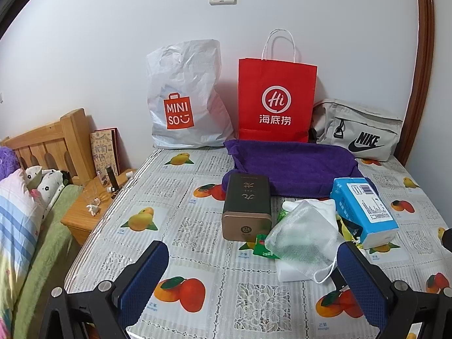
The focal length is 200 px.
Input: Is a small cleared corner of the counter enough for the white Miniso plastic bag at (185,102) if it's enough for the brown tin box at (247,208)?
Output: no
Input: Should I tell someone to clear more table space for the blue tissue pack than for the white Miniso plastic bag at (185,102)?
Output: no
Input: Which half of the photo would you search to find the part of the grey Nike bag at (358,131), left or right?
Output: right
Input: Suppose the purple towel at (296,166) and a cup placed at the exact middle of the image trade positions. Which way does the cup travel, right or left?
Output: right
